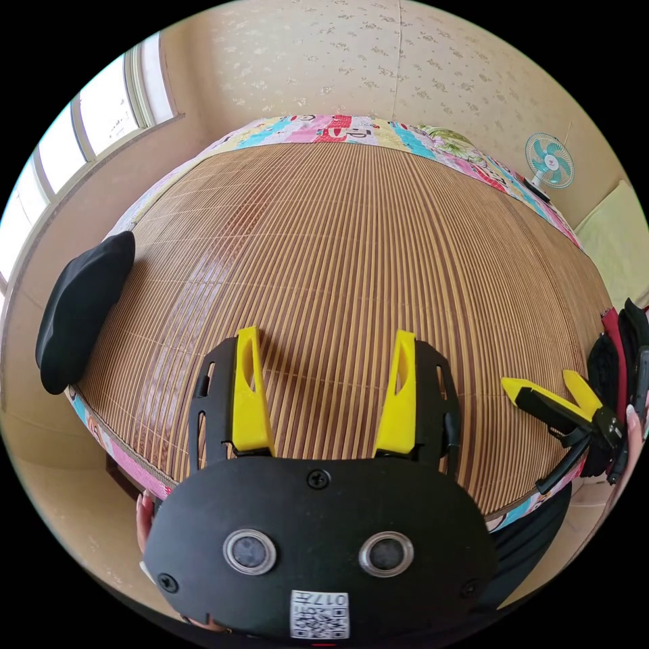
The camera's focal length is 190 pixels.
Of the point at (389, 490) and the point at (378, 223), the one sitting further away is the point at (378, 223).
Of the point at (370, 391) and the bamboo mat @ (351, 257), the one sitting further away is the bamboo mat @ (351, 257).
Of the point at (253, 311) and the point at (327, 437), the one sitting further away is the point at (253, 311).
Of the point at (286, 344) and the point at (385, 171), the one sitting further away is the point at (385, 171).
As the crow flies, the point at (389, 490) to the bamboo mat @ (351, 257) is 202 millimetres.
The 3D distance between the point at (378, 223) and the point at (286, 344) comes to 196 millimetres.
